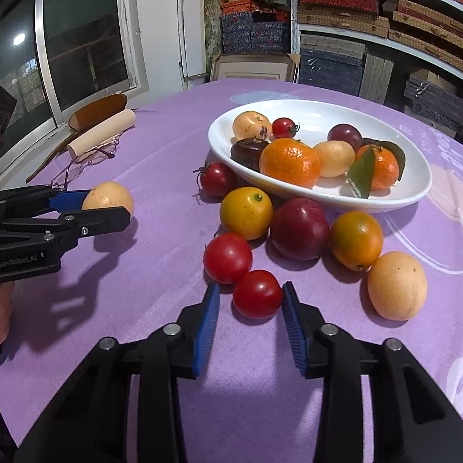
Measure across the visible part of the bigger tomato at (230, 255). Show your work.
Actual size ~ 3.1 cm
Opposite edges: (208, 275), (246, 241)
Apparent size = sqrt((246 - 208)**2 + (275 - 241)**2) = 51 px
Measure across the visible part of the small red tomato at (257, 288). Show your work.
Actual size ~ 2.8 cm
Opposite edges: (257, 269), (257, 319)
Apparent size = 319 - 269 = 50 px
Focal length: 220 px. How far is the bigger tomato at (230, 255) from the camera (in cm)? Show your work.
Distance from the camera = focal length * actual size / apparent size = 220 * 3.1 / 51 = 13.4 cm
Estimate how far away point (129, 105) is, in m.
1.016
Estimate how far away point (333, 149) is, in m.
0.166
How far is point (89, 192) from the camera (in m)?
0.137
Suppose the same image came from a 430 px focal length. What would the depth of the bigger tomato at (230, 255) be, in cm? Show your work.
Distance from the camera = focal length * actual size / apparent size = 430 * 3.1 / 51 = 26.1 cm
